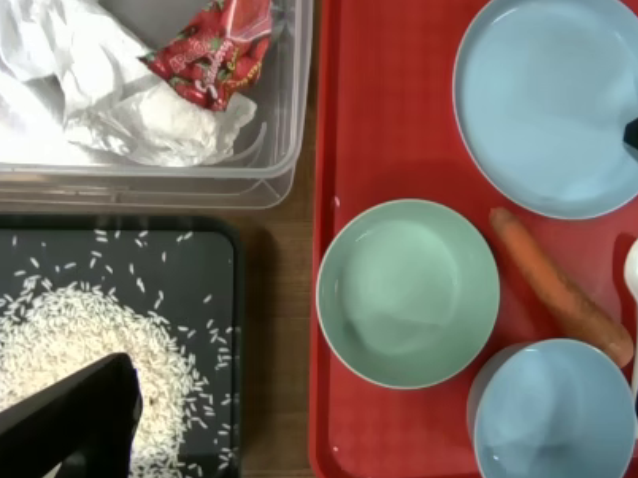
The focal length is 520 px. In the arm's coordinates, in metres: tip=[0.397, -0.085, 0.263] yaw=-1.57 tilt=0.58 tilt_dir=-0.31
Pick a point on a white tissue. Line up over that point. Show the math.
White tissue: pixel (62, 38)
Where the gripper would land: (317, 287)
Offset right in the image ≈ -0.151 m
Offset up in the image ≈ 0.144 m
Image right, in the arm's axes = (cos(yaw), sin(yaw)) = (cos(-1.57), sin(-1.57)) = (0.001, -1.000)
Image up, in the arm's axes = (-sin(yaw), cos(yaw)) = (1.000, 0.001)
Move = offset right × image right + offset up × image up = -0.151 × (0.001, -1.000) + 0.144 × (1.000, 0.001) = (0.144, 0.151) m
Goal = tip + move = (0.397, -0.085) + (0.144, 0.151) = (0.541, 0.066) m
Distance to move = √(0.144² + 0.151²) = 0.209 m
Lined up before moving (within 0.02 m)? 0.209 ≥ 0.02, so no
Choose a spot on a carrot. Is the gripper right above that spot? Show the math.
Carrot: pixel (588, 324)
Where the gripper would land: (317, 287)
Offset right in the image ≈ 0.192 m
Offset up in the image ≈ -0.028 m
Image right, in the arm's axes = (cos(yaw), sin(yaw)) = (cos(-1.57), sin(-1.57)) = (0.001, -1.000)
Image up, in the arm's axes = (-sin(yaw), cos(yaw)) = (1.000, 0.001)
Move = offset right × image right + offset up × image up = 0.192 × (0.001, -1.000) + (-0.028) × (1.000, 0.001) = (-0.028, -0.192) m
Goal = tip + move = (0.397, -0.085) + (-0.028, -0.192) = (0.369, -0.277) m
Distance to move = √((-0.028)² + (-0.192)²) = 0.194 m
Lined up (within 0.02 m)? 0.194 ≥ 0.02, so no
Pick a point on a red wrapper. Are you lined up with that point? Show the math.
Red wrapper: pixel (207, 62)
Where the gripper would land: (317, 287)
Offset right in the image ≈ -0.072 m
Offset up in the image ≈ 0.140 m
Image right, in the arm's axes = (cos(yaw), sin(yaw)) = (cos(-1.57), sin(-1.57)) = (0.001, -1.000)
Image up, in the arm's axes = (-sin(yaw), cos(yaw)) = (1.000, 0.001)
Move = offset right × image right + offset up × image up = -0.072 × (0.001, -1.000) + 0.140 × (1.000, 0.001) = (0.140, 0.072) m
Goal = tip + move = (0.397, -0.085) + (0.140, 0.072) = (0.537, -0.013) m
Distance to move = √(0.140² + 0.072²) = 0.157 m
Lined up (within 0.02 m)? 0.157 ≥ 0.02, so no
